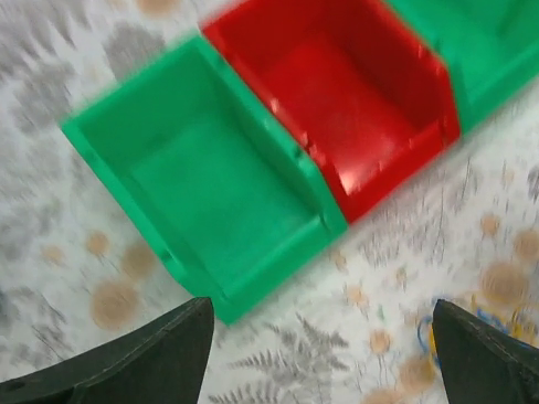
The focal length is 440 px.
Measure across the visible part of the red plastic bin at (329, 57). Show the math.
Actual span: about 11.8 cm
Opposite edges: (281, 121), (405, 26)
Span in the image = sqrt((405 - 281)^2 + (121 - 26)^2) = 156 px
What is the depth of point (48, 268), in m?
0.372
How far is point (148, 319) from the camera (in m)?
0.366
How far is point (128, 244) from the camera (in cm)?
37.8
